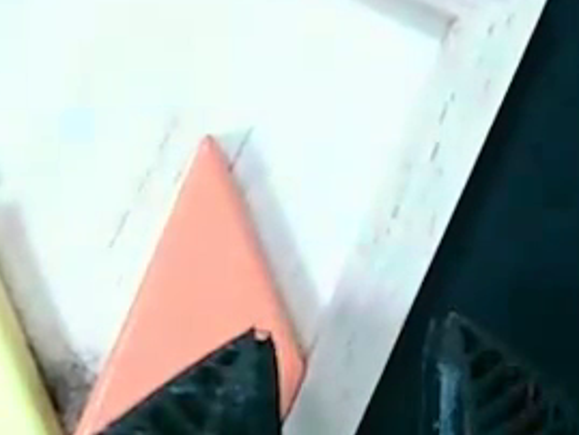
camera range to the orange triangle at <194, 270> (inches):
5.6
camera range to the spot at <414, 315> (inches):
5.7
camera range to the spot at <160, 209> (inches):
5.7
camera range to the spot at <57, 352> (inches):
5.7
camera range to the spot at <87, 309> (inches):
5.7
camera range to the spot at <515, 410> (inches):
4.4
